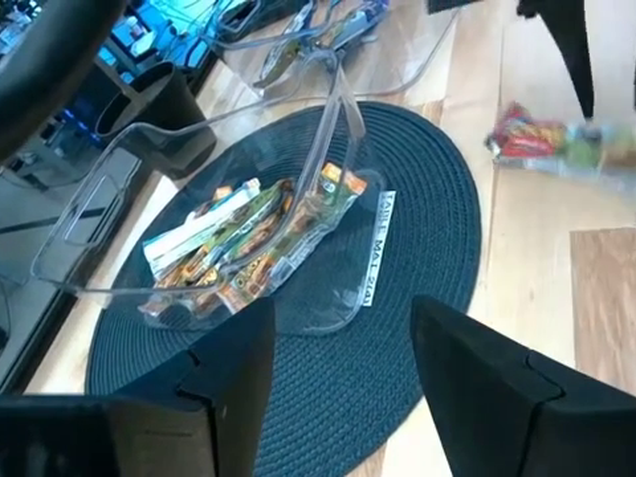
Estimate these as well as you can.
Prompt: Give the depth of the spot at pixel (362,23) relative to the camera.
Response: It's 475 millimetres away.

Prompt: Is it more than 500 millimetres from the camera to the spot at pixel (583,346)? True or false?
Response: False

Prompt: If you measured straight from the spot at pixel (65,176) to the spot at pixel (24,289) with a ruler, what would you get?
Response: I'd say 1028 millimetres.

Prompt: 700 millimetres — is the spot at pixel (374,36) closer than that to the camera? True or false?
Response: True

Prompt: Need the farther of the spot at pixel (65,176) and the spot at pixel (520,48) from the camera.
Response: Probably the spot at pixel (65,176).

Prompt: When you look at this photo, can you tell me which of the two, the spot at pixel (24,289) or the spot at pixel (567,171), is positioned farther away from the camera that took it?
Response: The spot at pixel (24,289), by depth.

Prompt: Distance, the spot at pixel (567,171) to the spot at pixel (362,23)?
Response: Straight line: 303 millimetres.

